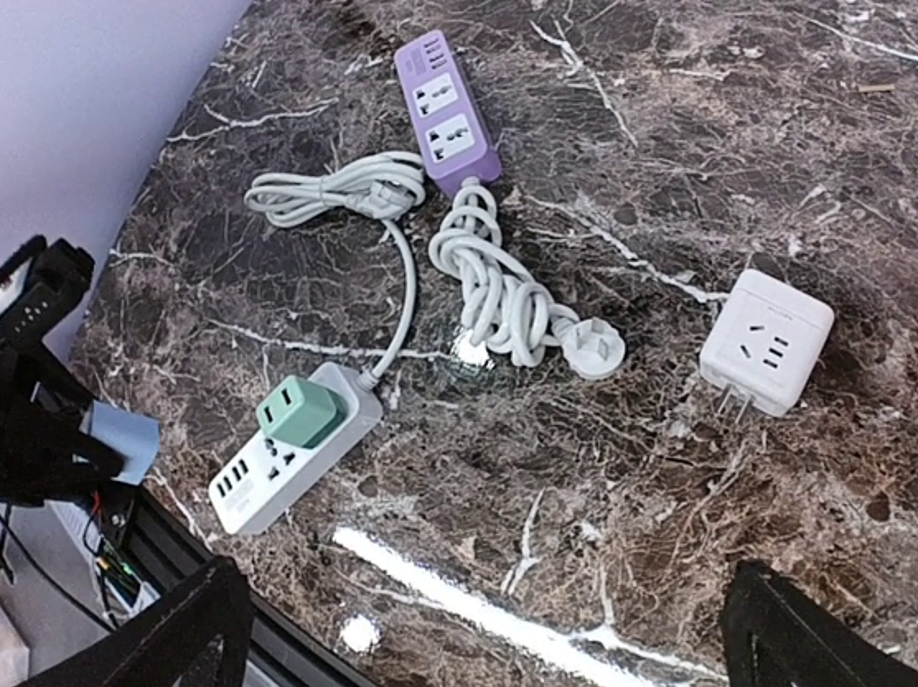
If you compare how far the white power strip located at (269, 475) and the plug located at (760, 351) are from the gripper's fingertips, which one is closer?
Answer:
The plug.
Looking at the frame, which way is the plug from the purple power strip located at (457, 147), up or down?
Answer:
Down.
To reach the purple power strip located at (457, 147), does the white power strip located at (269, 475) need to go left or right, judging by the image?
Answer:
Right.
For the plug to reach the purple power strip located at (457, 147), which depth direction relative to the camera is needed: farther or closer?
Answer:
Farther.
